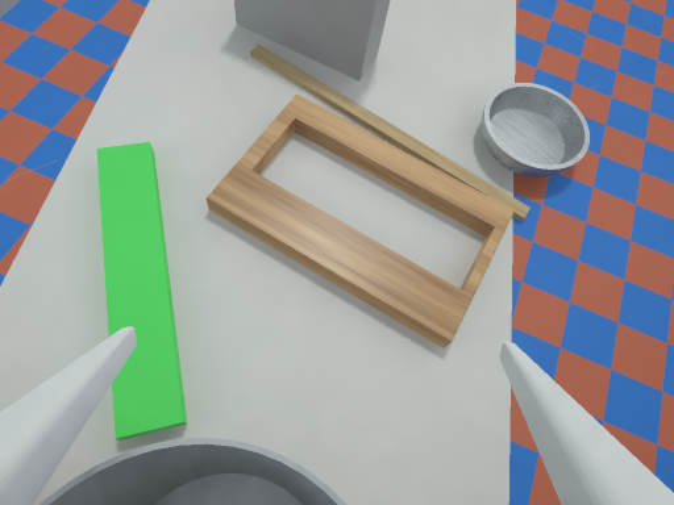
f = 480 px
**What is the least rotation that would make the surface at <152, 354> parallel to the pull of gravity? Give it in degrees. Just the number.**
90

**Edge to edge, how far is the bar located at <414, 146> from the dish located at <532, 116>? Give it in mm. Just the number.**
14

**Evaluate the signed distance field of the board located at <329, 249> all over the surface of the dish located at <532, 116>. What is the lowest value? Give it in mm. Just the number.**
25

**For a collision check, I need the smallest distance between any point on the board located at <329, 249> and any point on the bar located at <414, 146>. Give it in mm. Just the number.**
5

